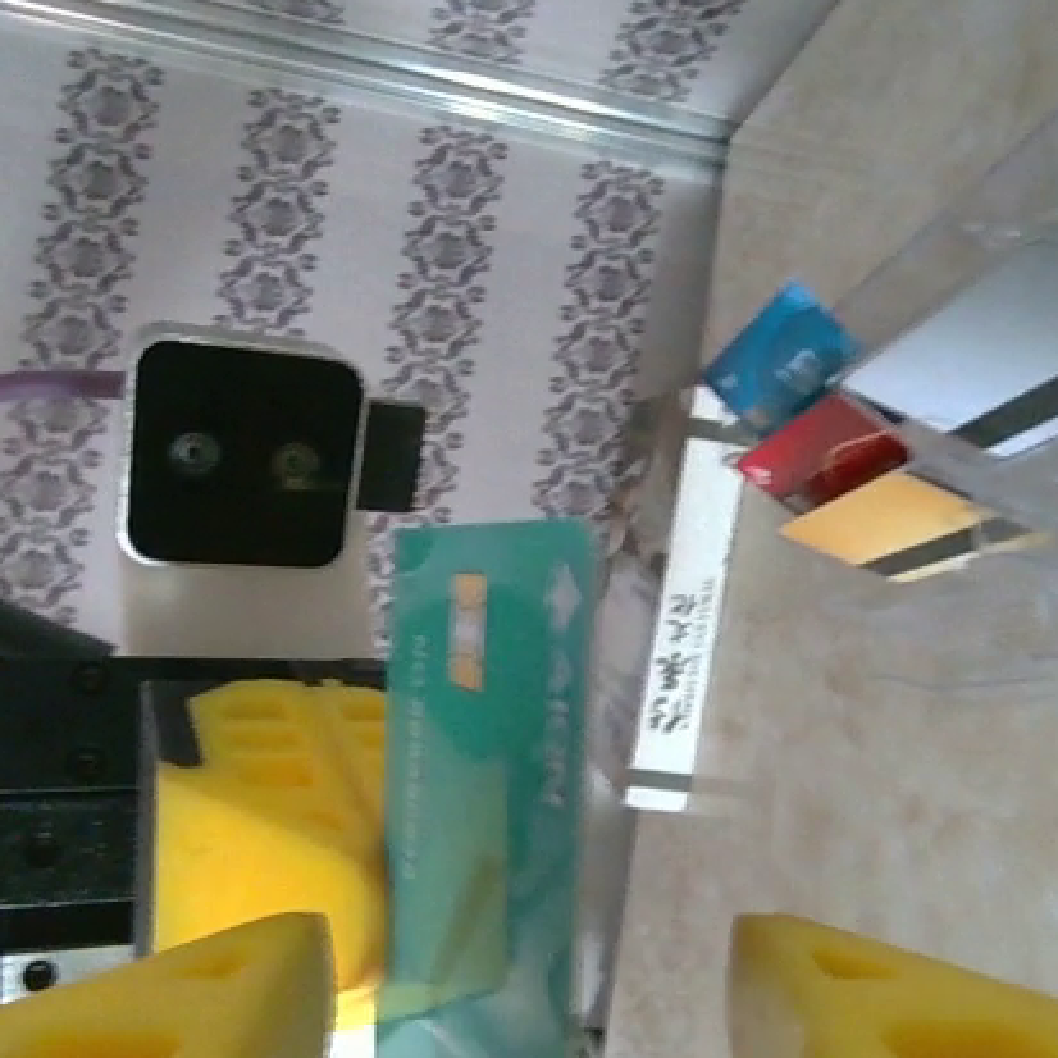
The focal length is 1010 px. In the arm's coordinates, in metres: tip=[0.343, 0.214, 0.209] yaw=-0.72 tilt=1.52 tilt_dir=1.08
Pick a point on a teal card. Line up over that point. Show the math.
Teal card: pixel (490, 600)
Where the gripper would land: (535, 965)
Gap right in the image ~ 0.024 m, ignoring height (the point only appears left of the landing spot because of the viewpoint)
Gap up in the image ~ 0.023 m
Image right, in the arm's axes = (cos(yaw), sin(yaw)) = (cos(-0.72), sin(-0.72)) = (0.752, -0.659)
Image up, in the arm's axes = (-sin(yaw), cos(yaw)) = (0.659, 0.752)
Move = gap right * image right + gap up * image up = 0.024 * (0.752, -0.659) + 0.023 * (0.659, 0.752) = (0.033, 0.001) m
Goal = tip + move = (0.343, 0.214) + (0.033, 0.001) = (0.376, 0.215) m
Distance to move = sqrt(0.033**2 + 0.001**2) = 0.033 m
Lined up before moving (within 0.02 m)? 0.033 >= 0.02, so no
